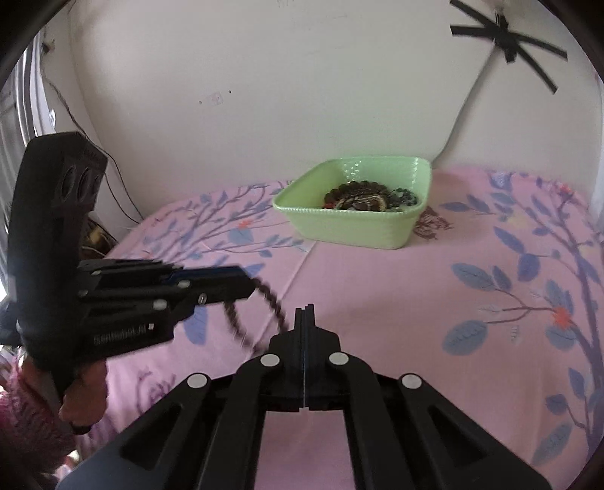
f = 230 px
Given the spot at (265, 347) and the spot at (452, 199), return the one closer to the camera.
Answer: the spot at (265, 347)
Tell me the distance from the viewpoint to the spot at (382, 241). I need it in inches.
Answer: 9 inches
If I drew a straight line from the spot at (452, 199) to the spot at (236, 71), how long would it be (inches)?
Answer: 16 inches
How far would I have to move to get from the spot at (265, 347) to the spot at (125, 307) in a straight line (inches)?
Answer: 5 inches
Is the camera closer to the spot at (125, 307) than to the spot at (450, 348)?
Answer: yes
